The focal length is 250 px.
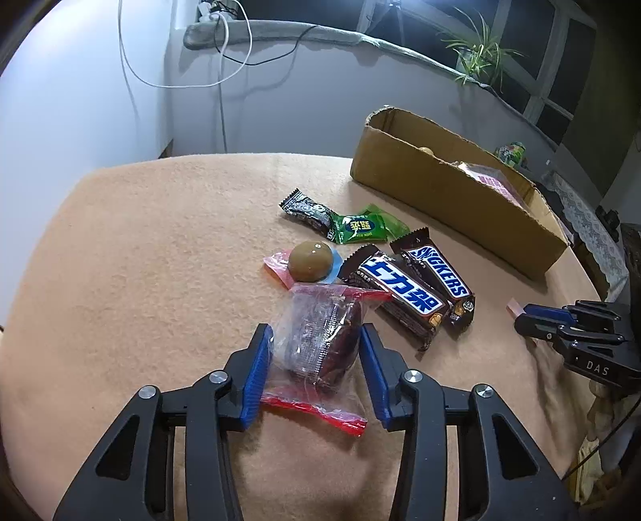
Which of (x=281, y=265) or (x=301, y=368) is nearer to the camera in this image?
(x=301, y=368)

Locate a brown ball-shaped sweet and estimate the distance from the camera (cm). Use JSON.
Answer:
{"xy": [311, 261], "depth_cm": 14.7}

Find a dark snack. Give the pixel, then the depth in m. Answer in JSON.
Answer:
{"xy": [321, 353], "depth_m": 0.099}

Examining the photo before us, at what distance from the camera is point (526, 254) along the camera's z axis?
18.8 cm

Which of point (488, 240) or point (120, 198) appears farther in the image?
point (488, 240)

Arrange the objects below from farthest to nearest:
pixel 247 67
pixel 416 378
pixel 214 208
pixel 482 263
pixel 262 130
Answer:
pixel 262 130 → pixel 247 67 → pixel 482 263 → pixel 214 208 → pixel 416 378

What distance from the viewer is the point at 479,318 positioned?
160mm

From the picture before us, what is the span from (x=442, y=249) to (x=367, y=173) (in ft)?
0.33

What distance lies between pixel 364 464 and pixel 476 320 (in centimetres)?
13.3

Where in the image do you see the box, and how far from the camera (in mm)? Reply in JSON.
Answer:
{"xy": [441, 196], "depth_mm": 202}

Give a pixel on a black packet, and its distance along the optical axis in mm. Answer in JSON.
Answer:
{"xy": [307, 209], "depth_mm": 184}

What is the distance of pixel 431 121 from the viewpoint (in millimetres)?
284

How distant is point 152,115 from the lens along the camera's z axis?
0.37 metres

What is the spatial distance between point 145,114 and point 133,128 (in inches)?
2.51

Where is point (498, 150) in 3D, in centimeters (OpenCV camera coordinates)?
(71.1, -45.4, 68.8)

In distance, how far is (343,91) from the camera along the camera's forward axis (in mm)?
524

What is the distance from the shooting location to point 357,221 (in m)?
0.19

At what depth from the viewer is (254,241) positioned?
0.17 metres

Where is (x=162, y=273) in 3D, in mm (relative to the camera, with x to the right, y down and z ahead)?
(-99, 4, 136)

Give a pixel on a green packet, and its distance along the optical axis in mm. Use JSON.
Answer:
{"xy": [361, 229], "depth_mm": 185}

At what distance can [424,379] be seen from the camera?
0.243 ft

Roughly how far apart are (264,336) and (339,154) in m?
0.68
